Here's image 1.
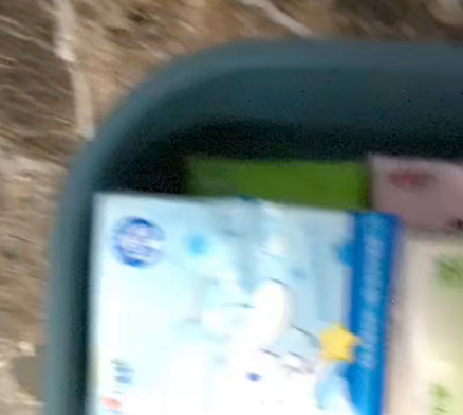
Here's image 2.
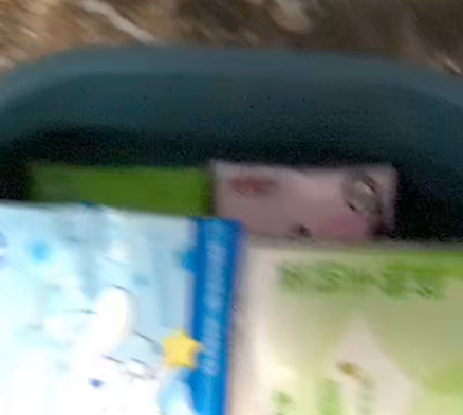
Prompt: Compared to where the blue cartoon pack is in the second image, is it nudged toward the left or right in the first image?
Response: Right.

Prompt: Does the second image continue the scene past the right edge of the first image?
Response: Yes.

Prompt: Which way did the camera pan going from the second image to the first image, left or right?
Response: Left.

